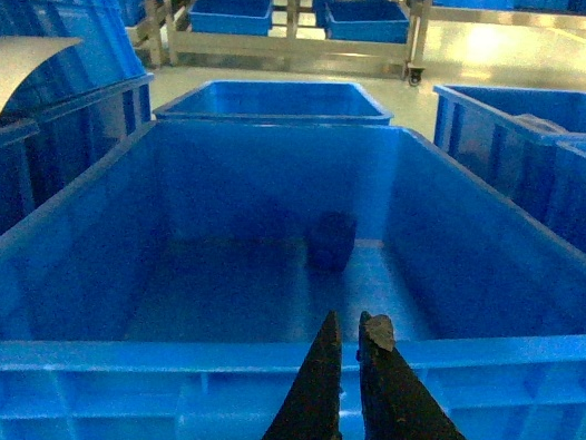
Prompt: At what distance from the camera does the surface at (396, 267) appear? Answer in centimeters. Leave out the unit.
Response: 53.3

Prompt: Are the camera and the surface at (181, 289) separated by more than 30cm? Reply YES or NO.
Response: YES

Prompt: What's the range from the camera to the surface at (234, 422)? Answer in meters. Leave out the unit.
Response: 0.164

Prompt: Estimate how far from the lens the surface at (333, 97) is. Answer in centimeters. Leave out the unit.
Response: 95.1

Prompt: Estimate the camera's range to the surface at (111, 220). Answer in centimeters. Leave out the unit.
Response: 37.5

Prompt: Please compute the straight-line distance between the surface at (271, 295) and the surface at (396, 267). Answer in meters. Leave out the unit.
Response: 0.154

